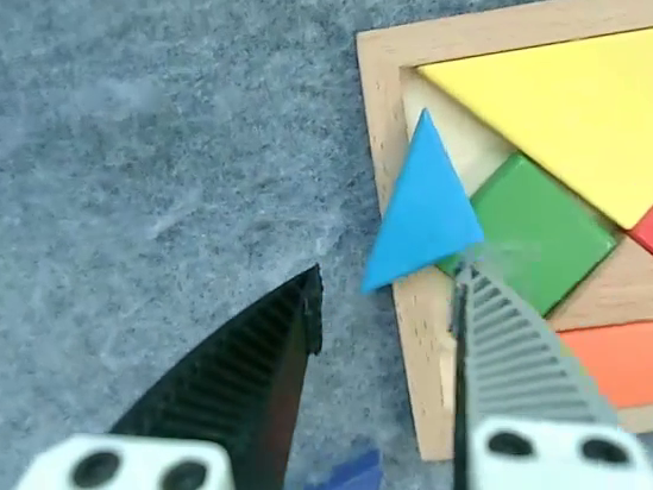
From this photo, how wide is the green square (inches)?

1.4

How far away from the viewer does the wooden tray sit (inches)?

5.2

